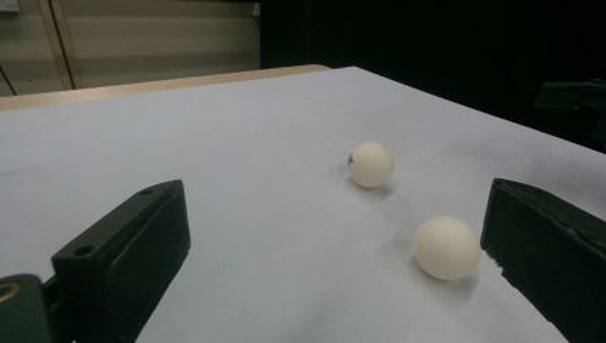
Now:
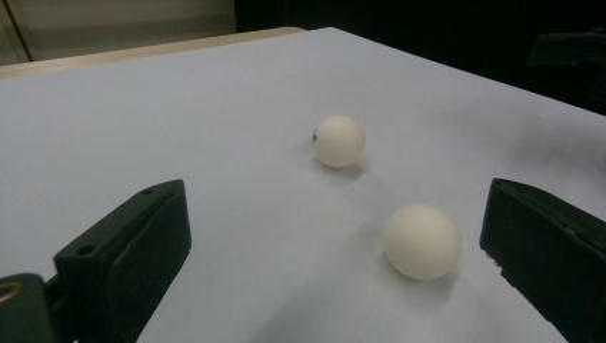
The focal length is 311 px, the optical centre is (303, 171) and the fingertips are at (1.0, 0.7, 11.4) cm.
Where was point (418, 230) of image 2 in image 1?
[444, 236]
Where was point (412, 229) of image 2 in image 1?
[439, 235]
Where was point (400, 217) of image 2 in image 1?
[428, 226]
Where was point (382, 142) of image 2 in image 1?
[406, 168]
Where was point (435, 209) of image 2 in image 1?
[458, 220]
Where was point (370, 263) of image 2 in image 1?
[399, 267]
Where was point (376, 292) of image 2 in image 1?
[407, 289]
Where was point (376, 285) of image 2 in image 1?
[407, 284]
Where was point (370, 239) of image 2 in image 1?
[400, 247]
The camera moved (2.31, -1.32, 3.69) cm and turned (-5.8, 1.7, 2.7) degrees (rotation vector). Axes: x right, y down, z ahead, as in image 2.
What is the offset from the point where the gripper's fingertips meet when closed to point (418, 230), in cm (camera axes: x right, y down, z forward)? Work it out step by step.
In image 1: (444, 236)
Lens distortion: small
Corrected for the turn = (444, 236) rotated by (5.8, -1.7, -2.7) degrees = (433, 197)
Disparity in y = 197 - 230 = -33 px
Pixels from centre = 197 - 171 = 26 px
Depth = (focal length * move down - pixels from centre * move ahead) / disparity = (311 * (-1.32) - 26 * 3.69) / (-33) = (-410.52 - 95.94) / (-33) = -506.46 / (-33) = 15.3 cm
Right of the camera = (x - centre x) * depth / focal length = (418 - 303) * 15.3 / 311 = 5.7 cm
Down from the camera = (y - centre y) * depth / focal length = (230 - 171) * 15.3 / 311 = 2.9 cm
From the fingertips = (right, down, depth) - fingertips = (5.7, 2.9, 15.3) - (1.0, 0.7, 11.4) = (4.7, 2.2, 3.9) cm
Is that point where the fingertips would close? no
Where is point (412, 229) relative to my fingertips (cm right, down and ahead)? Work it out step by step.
In image 1: (439, 235)
Lens distortion: small
Corrected for the turn = (439, 235) rotated by (5.8, -1.7, -2.7) degrees = (428, 196)
Disparity in y = 196 - 229 = -33 px
Pixels from centre = 196 - 171 = 25 px
Depth = (focal length * move down - pixels from centre * move ahead) / disparity = (311 * (-1.32) - 25 * 3.69) / (-33) = (-410.52 - 92.25) / (-33) = -502.77 / (-33) = 15.2 cm
Right of the camera = (x - centre x) * depth / focal length = (412 - 303) * 15.2 / 311 = 5.3 cm
Down from the camera = (y - centre y) * depth / focal length = (229 - 171) * 15.2 / 311 = 2.8 cm
From the fingertips = (right, down, depth) - fingertips = (5.3, 2.8, 15.2) - (1.0, 0.7, 11.4) = (4.3, 2.1, 3.8) cm
Is that point where the fingertips would close? no
